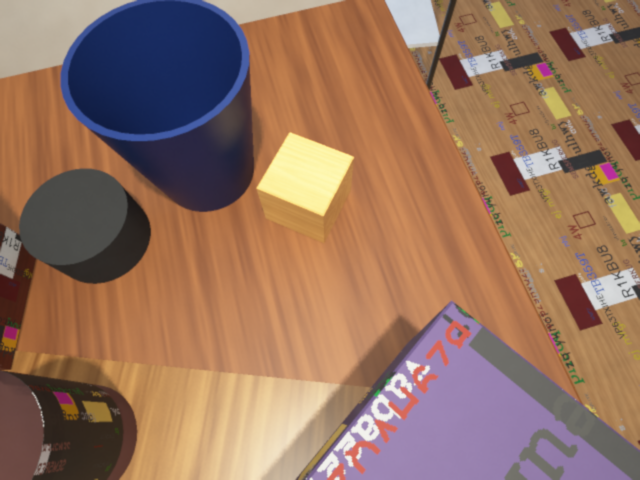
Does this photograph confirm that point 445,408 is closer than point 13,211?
Yes

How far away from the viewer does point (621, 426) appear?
0.974 m

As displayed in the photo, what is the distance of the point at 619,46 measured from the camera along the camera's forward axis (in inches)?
54.97

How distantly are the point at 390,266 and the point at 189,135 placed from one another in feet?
0.397

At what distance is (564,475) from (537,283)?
3.620ft

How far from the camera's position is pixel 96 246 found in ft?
0.674

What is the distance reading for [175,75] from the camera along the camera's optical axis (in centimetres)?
22.4

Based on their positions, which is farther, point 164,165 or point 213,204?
point 213,204

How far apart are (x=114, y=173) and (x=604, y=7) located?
1.779m

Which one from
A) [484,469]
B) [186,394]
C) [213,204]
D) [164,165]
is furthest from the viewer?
[213,204]

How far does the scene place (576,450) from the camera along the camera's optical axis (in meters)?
0.117

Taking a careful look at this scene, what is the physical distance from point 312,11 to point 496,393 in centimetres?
27.7

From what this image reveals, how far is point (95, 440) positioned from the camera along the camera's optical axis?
0.165 m

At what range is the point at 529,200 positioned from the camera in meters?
1.193

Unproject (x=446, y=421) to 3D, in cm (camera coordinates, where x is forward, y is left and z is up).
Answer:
(12.0, -3.5, -5.0)

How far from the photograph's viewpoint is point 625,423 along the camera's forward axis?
976 mm

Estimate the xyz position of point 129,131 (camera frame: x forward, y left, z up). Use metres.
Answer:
(0.218, 0.095, 0.054)
